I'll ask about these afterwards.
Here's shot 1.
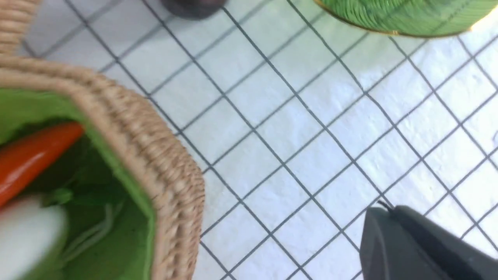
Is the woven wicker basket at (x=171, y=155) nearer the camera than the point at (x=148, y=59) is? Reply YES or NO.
YES.

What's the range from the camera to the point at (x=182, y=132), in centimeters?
~30.6 centimetres.

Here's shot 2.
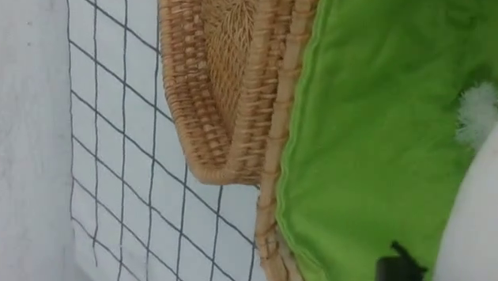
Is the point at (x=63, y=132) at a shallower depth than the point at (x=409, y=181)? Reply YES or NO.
NO.

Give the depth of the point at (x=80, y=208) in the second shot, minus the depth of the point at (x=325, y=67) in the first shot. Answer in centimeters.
39.4 centimetres.

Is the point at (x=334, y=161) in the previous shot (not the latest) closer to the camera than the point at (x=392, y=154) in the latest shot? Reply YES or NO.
NO.

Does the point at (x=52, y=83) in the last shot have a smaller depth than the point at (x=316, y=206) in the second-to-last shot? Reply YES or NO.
NO.

